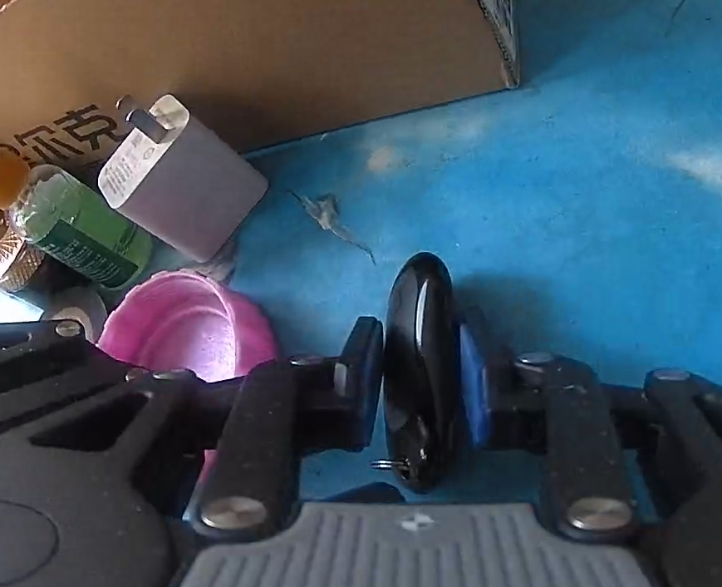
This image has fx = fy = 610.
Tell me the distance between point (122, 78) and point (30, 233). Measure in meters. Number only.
0.070
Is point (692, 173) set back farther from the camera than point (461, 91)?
No.
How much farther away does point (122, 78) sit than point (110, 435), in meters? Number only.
0.127
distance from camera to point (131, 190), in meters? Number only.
0.199
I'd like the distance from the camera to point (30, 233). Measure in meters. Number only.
0.217
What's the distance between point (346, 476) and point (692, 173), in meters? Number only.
0.130
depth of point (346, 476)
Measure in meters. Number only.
0.172
